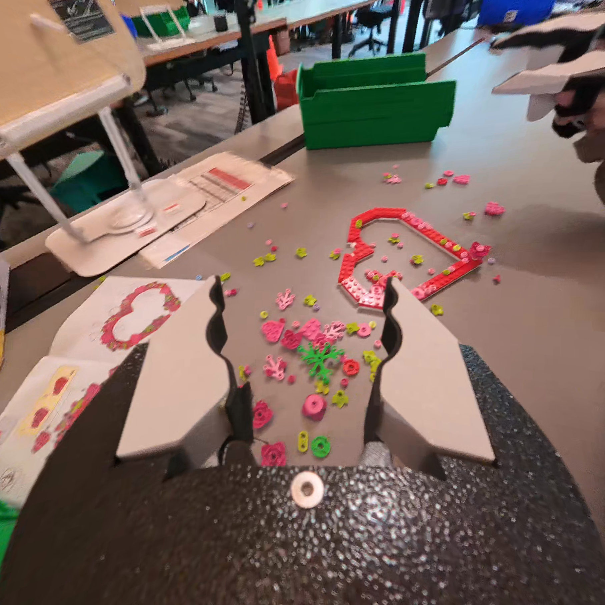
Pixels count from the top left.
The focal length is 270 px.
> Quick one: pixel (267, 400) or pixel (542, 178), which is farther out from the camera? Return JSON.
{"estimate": "pixel (542, 178)"}
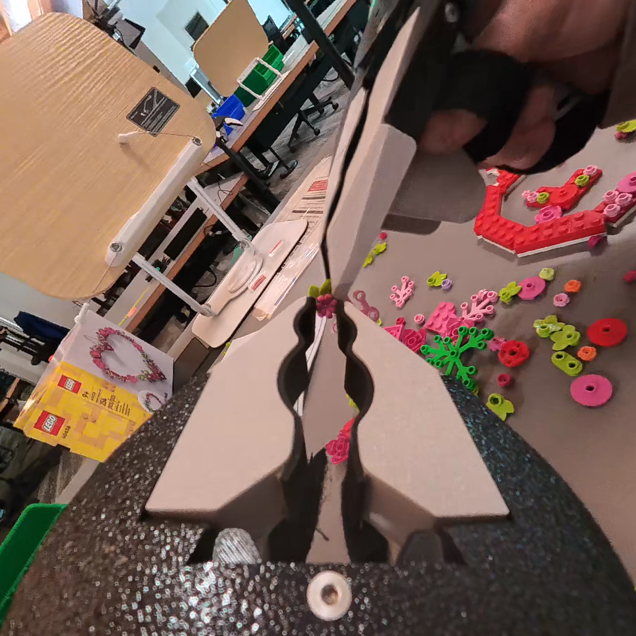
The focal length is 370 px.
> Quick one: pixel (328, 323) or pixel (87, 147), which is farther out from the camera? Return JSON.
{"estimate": "pixel (87, 147)"}
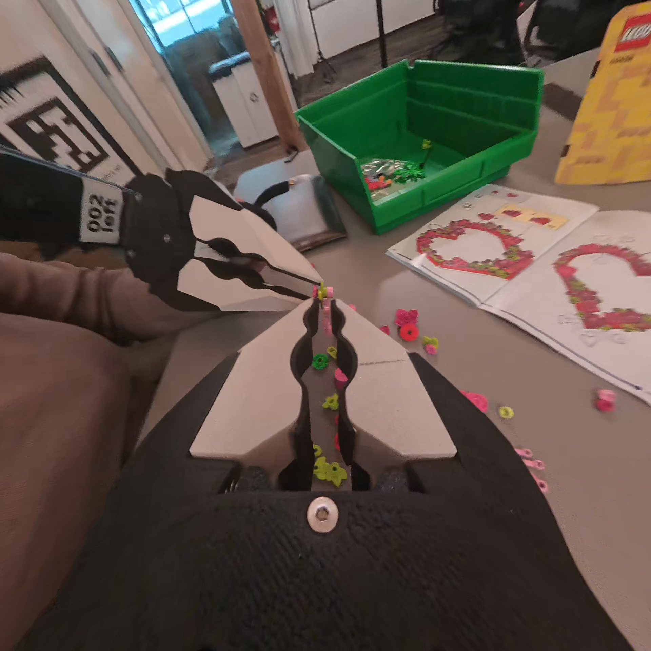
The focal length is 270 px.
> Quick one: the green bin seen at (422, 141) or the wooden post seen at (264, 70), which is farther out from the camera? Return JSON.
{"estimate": "wooden post"}
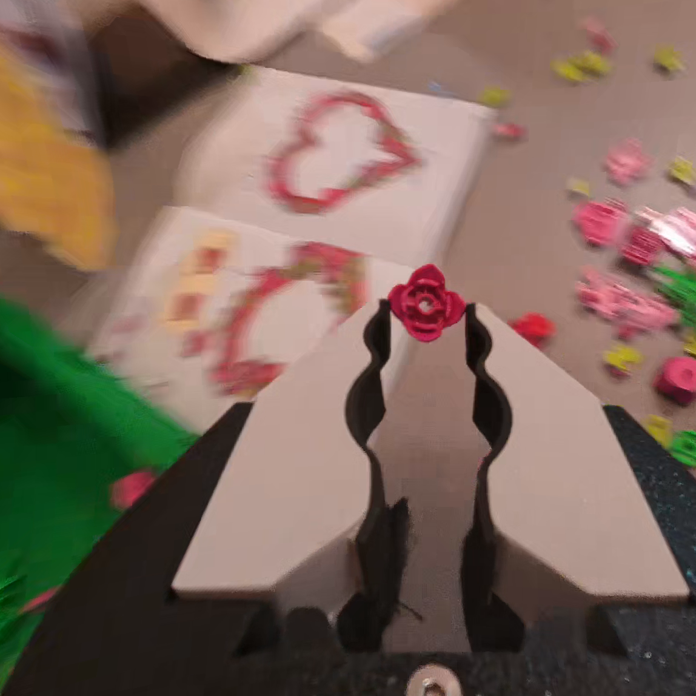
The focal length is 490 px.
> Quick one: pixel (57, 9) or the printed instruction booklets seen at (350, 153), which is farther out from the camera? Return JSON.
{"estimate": "pixel (57, 9)"}
